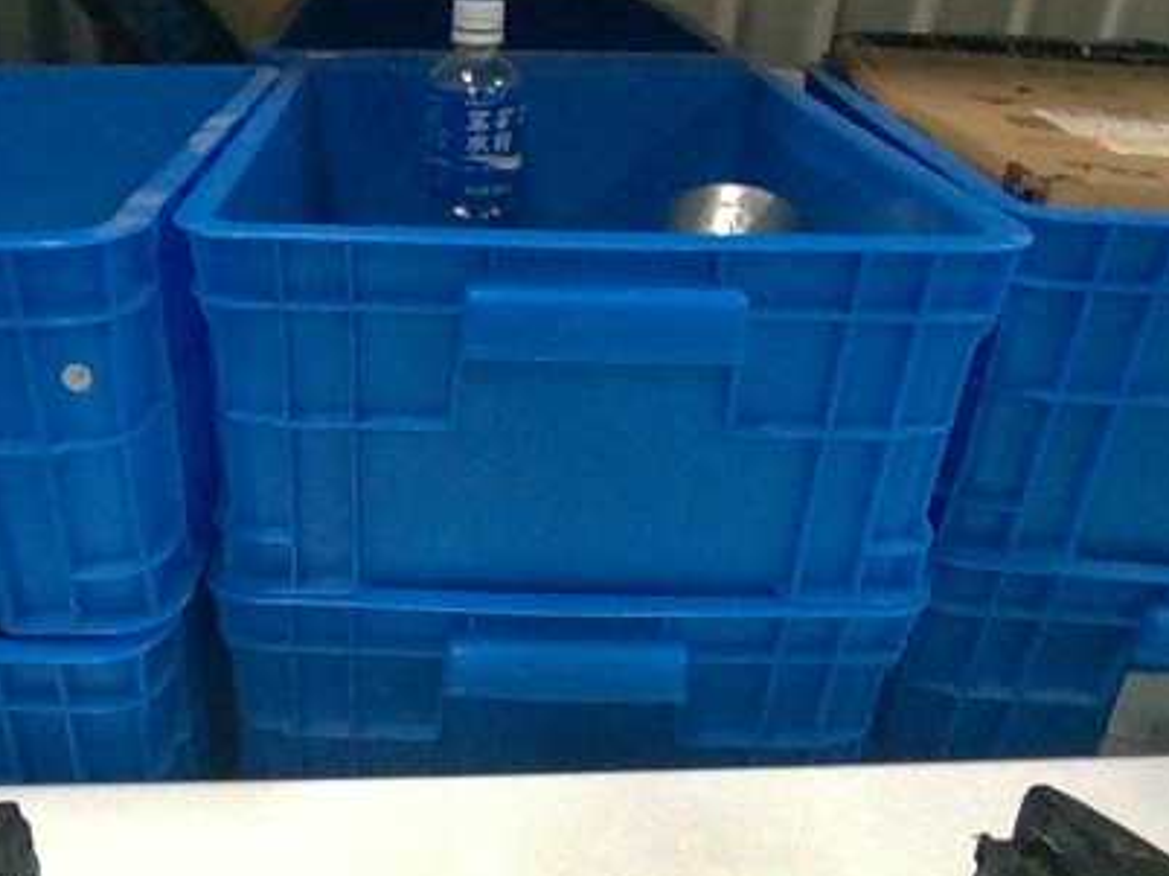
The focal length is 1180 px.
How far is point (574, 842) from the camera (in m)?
0.446
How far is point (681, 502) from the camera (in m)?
0.478
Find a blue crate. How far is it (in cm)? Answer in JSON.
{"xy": [580, 400], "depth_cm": 45.1}
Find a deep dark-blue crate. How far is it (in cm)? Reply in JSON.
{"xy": [1147, 379], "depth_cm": 48.5}
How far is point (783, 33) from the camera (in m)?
1.898
